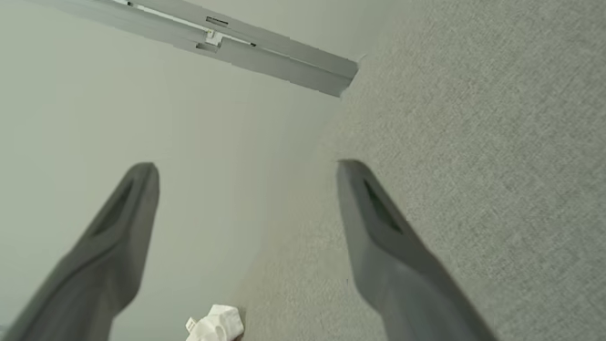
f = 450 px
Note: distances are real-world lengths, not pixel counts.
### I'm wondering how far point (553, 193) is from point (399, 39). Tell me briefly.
About 20.9 centimetres, straight-line.

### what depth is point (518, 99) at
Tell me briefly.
Looks like 23.3 centimetres.

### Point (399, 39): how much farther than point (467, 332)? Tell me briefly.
by 30.3 centimetres

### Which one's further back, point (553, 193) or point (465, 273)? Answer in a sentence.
I think point (465, 273).

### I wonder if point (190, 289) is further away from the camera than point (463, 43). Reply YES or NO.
YES

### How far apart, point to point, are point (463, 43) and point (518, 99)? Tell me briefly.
Somewhere around 6.7 centimetres.

